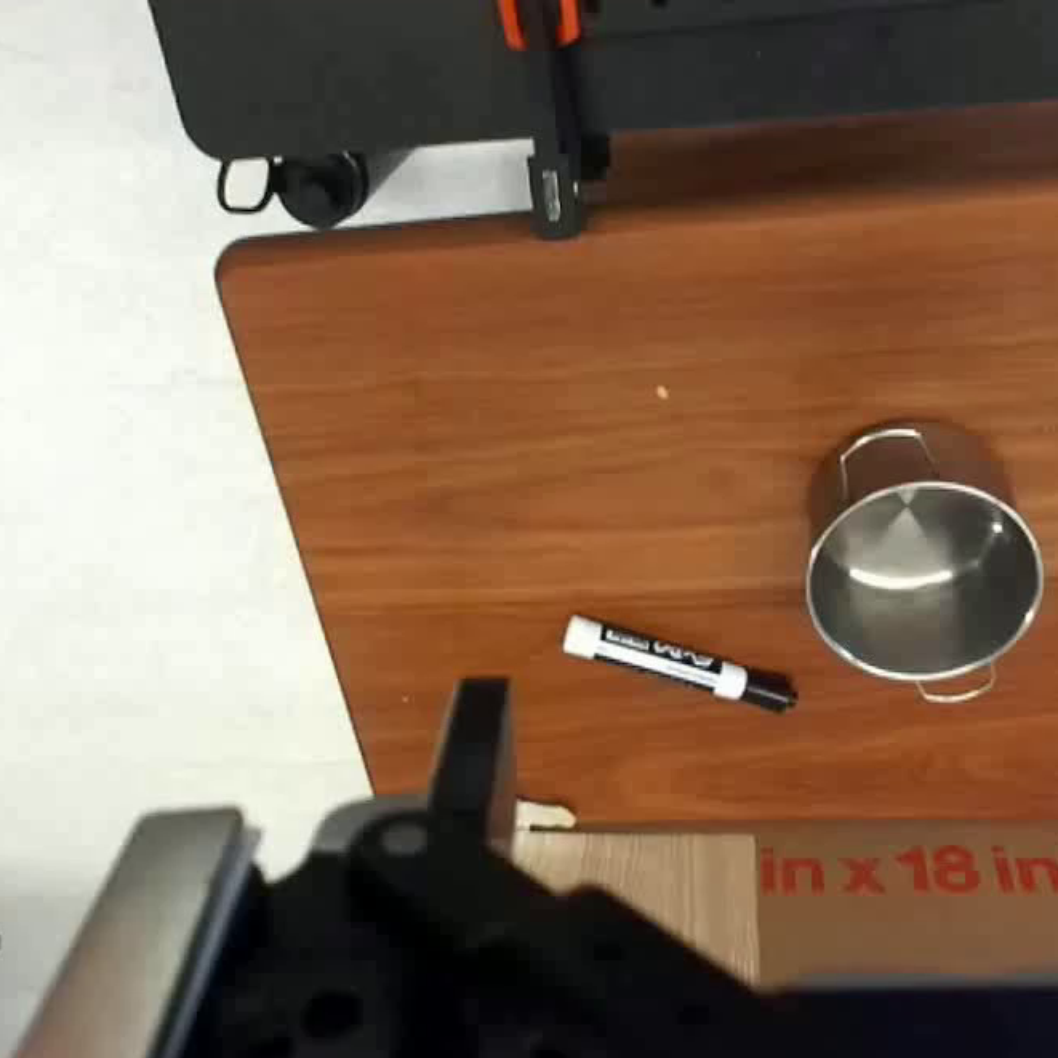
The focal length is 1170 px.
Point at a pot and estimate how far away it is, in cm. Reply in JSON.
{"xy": [925, 583], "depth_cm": 55.4}
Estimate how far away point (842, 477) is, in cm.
49.2
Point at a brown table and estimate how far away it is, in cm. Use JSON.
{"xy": [504, 466], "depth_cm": 55.1}
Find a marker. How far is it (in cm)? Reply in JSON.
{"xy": [679, 661], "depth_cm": 59.0}
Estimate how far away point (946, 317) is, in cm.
49.1
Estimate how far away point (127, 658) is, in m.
1.724
